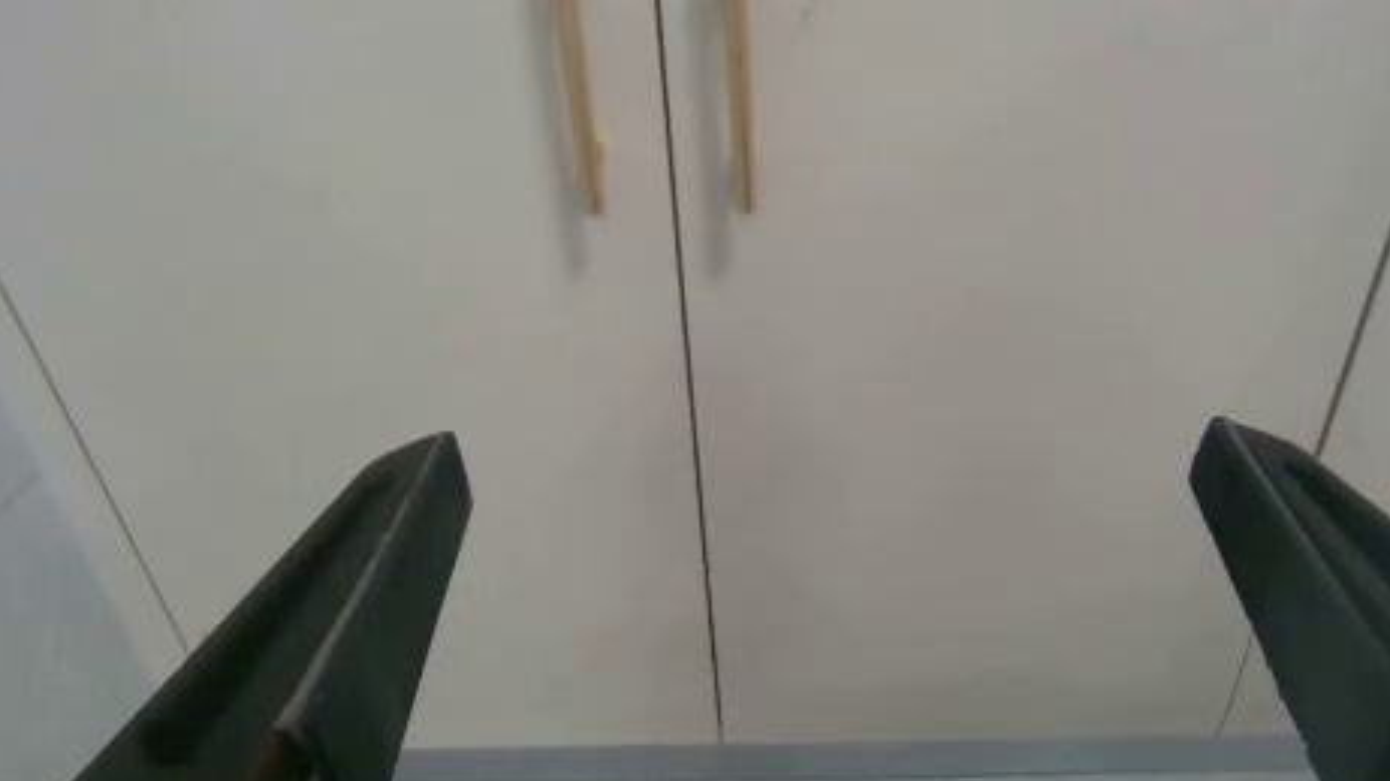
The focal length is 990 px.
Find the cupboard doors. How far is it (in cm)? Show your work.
Pixel: (1008, 312)
Endpoints: (695, 343), (1346, 343)
Apparent size = 1346 - 695 = 651 px
Actual size ≈ 36.6 cm
Depth = focal length * actual size / apparent size = 990 * 36.6 / 651 = 55.7 cm
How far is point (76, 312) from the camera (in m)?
0.54
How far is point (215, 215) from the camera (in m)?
0.51
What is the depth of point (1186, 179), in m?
0.50
